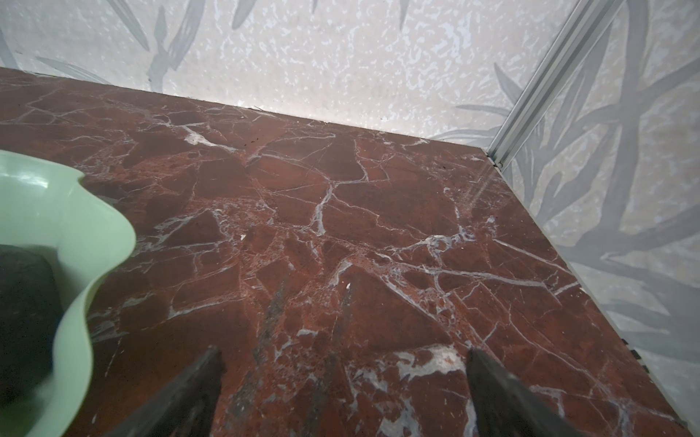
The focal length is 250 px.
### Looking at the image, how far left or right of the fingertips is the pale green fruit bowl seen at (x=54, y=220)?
That's 15.9 cm to the left.

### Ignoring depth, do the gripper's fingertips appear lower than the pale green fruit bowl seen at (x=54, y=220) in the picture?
Yes.

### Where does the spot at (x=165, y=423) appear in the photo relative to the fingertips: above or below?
In the photo, the spot at (x=165, y=423) is below the fingertips.

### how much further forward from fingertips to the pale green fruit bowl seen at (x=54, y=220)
Roughly 6.3 cm ahead of the tips.

